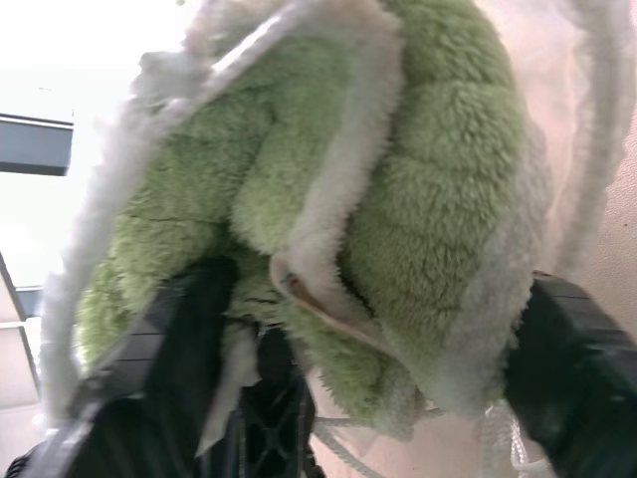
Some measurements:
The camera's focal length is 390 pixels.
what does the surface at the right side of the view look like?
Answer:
It's a plain, pale pinkish-beige surface.
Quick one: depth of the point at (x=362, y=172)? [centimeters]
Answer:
6.8cm
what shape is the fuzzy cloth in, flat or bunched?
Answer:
bunched up, with rounded folds
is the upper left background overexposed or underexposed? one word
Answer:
Overexposed
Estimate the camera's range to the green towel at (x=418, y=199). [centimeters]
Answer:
6.4cm
